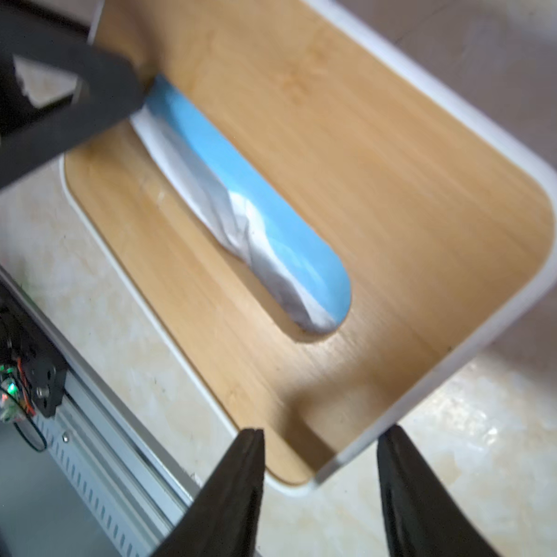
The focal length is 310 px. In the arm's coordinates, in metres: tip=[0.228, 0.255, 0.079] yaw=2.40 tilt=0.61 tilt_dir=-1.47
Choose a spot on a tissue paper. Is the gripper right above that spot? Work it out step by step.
Tissue paper: pixel (253, 203)
Where the gripper would land: (324, 443)
Offset right in the image: about -0.028 m
Offset up in the image: about 0.072 m
Image right, in the arm's axes = (cos(yaw), sin(yaw)) = (cos(2.40), sin(2.40)) = (-0.737, 0.675)
Image up, in the arm's axes = (-sin(yaw), cos(yaw)) = (-0.675, -0.737)
Move = offset right * image right + offset up * image up = -0.028 * (-0.737, 0.675) + 0.072 * (-0.675, -0.737) = (-0.028, -0.072) m
Target = tip + move = (0.228, 0.255) + (-0.028, -0.072) = (0.200, 0.183) m
Length of the move = sqrt((-0.028)^2 + (-0.072)^2) = 0.077 m
Lined up (within 0.02 m)? 0.077 >= 0.02, so no
